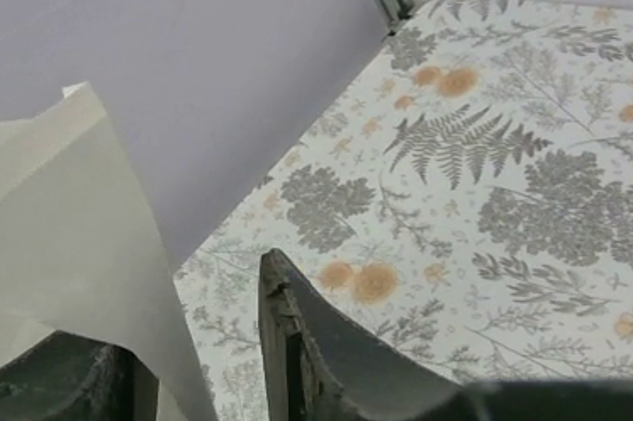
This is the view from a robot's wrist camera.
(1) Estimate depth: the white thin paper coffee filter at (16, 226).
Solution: 11.9 centimetres.
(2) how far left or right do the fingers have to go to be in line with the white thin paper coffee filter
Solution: 3.5 centimetres to the left.
